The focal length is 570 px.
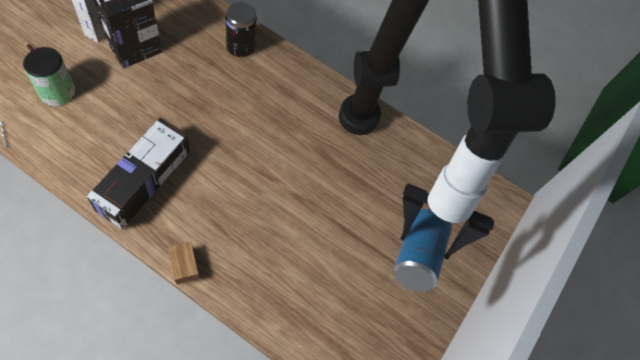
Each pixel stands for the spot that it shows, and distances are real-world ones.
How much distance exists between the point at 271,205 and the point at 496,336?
0.51m

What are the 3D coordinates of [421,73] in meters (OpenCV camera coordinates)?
(0.408, -0.429, 2.326)

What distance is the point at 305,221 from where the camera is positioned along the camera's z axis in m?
1.15

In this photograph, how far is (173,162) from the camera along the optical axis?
3.711 feet

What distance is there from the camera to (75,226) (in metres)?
1.86

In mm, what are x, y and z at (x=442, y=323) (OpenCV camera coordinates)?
(232, 273, 1092)

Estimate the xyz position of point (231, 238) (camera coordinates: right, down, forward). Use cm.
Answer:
(-17.4, 11.5, 110.9)

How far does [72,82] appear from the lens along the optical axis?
3.884ft

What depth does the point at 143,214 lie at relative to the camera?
3.629 feet

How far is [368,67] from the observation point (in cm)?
107.3

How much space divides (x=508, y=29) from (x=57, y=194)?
88.1cm

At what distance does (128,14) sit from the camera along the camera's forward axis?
44.32 inches

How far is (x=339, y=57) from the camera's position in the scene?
2308 mm

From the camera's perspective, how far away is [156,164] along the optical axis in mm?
1077

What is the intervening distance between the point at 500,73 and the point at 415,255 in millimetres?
304

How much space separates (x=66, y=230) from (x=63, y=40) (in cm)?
80.3
